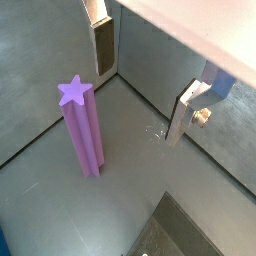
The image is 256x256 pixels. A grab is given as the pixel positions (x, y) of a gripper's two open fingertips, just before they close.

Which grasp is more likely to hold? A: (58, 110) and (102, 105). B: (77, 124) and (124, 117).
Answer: A

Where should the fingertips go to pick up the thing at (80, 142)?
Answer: [[57, 120], [103, 102]]

